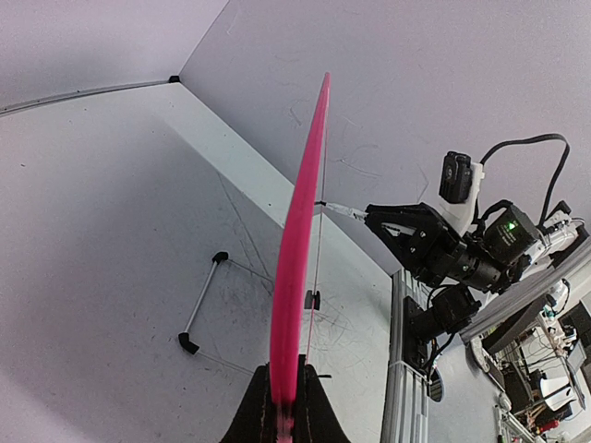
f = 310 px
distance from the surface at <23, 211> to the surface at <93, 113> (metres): 0.240
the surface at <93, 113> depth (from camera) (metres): 0.434
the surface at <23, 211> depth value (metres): 0.261
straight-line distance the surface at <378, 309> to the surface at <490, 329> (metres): 0.432
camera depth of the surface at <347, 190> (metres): 0.713
